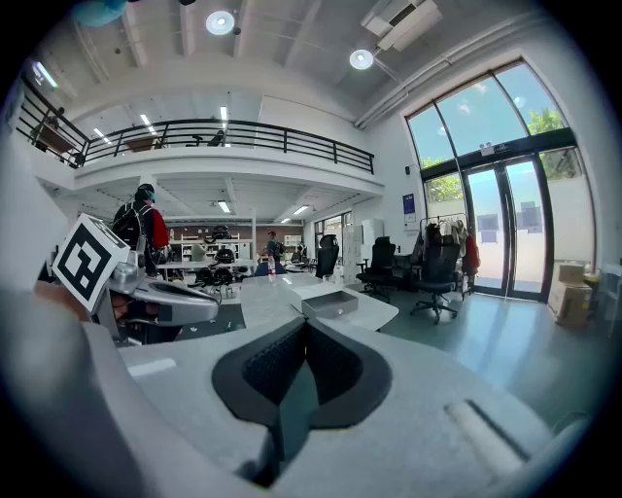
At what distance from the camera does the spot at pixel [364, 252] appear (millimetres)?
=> 3904 millimetres.
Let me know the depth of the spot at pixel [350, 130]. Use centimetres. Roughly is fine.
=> 362 centimetres.
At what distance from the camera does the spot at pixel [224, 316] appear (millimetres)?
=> 1925 millimetres.
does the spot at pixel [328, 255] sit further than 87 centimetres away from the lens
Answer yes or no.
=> Yes.
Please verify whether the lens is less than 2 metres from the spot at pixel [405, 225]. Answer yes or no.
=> No.
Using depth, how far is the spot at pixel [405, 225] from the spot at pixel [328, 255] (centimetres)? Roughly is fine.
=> 262 centimetres.
